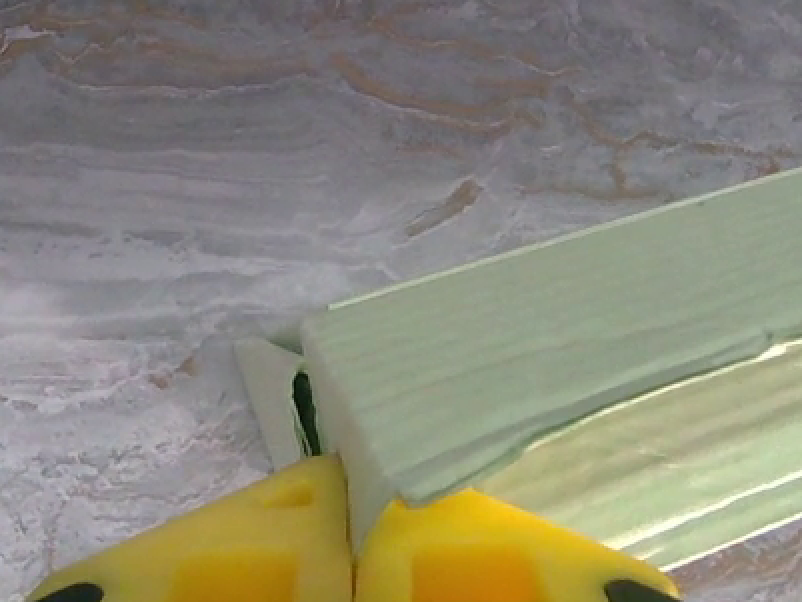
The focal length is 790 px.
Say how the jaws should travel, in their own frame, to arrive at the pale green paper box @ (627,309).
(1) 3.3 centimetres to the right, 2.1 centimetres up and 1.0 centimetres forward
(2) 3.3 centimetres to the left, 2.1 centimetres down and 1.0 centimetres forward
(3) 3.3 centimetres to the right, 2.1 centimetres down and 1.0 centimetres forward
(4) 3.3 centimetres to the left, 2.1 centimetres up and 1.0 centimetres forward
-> (1) 3.3 centimetres to the right, 2.1 centimetres up and 1.0 centimetres forward
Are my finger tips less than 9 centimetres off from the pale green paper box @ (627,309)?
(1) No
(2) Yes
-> (2) Yes
